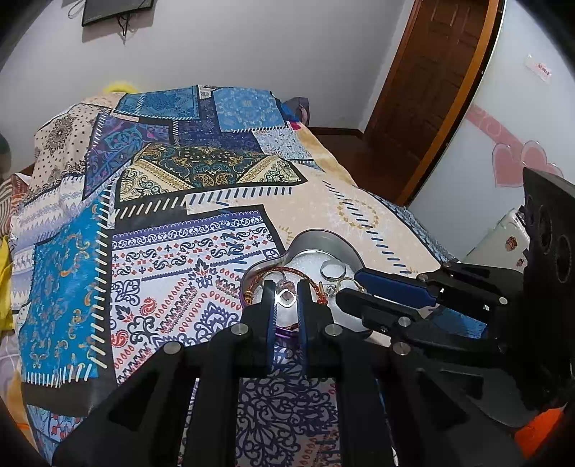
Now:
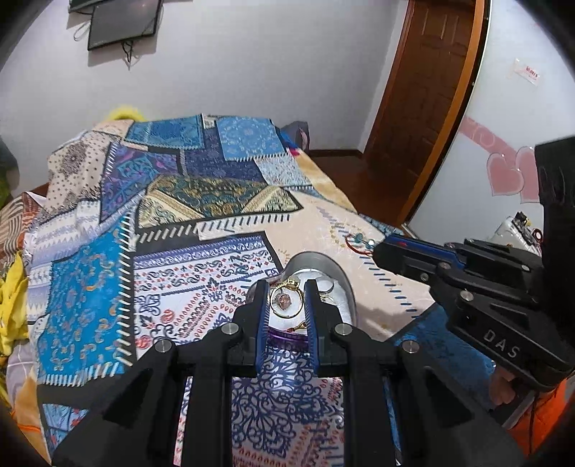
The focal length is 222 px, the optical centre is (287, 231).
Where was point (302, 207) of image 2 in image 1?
[306, 180]
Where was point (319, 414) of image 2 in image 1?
[327, 424]
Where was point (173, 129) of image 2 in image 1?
[167, 101]
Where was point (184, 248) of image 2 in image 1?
[169, 224]
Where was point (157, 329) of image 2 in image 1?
[136, 323]
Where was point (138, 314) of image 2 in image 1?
[115, 304]
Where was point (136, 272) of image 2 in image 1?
[114, 253]
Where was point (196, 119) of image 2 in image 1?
[192, 90]
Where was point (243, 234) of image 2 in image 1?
[239, 208]
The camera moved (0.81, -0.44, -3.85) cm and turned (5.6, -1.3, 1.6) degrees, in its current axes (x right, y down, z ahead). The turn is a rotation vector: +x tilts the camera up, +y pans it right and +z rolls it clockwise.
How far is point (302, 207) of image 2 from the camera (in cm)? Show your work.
Same point in image 1: (306, 180)
Lens distortion: small
With the camera's turn undone = (306, 180) rotated by (-5.6, 1.3, -1.6) degrees = (310, 202)
Disparity in x = 310 - 302 = 8 px, too small to triangulate
Depth ≈ 33.9 cm
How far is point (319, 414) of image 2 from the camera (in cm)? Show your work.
Same point in image 1: (327, 424)
Lens distortion: too large to triangulate
Depth ≈ 13.4 cm
